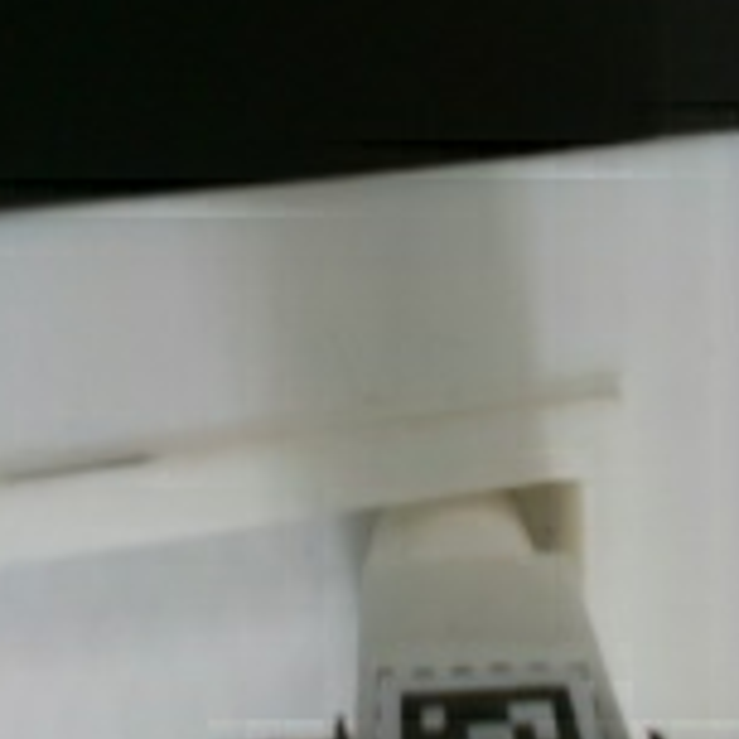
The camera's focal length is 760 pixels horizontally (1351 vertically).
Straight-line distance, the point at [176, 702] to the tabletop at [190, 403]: 4 centimeters.
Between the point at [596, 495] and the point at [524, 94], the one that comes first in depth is the point at [596, 495].
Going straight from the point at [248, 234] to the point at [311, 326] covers 1 centimeter.
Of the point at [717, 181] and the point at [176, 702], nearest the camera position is the point at [717, 181].
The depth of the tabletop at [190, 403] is 12 centimeters.
